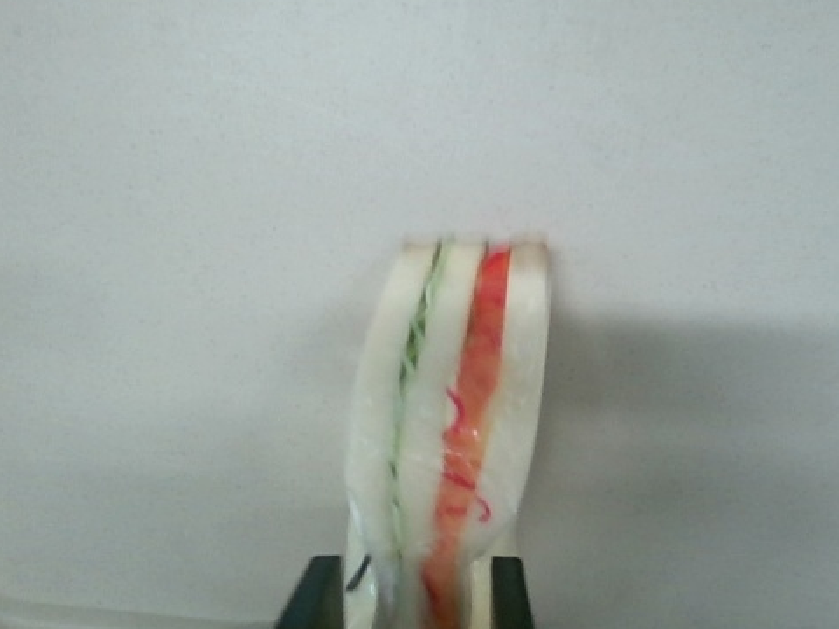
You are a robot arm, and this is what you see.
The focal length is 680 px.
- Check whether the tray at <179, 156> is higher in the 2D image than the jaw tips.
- Yes.
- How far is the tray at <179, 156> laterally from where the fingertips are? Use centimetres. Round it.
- 8 cm to the left.
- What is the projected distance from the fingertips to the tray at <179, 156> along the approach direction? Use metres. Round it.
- 0.07 m.
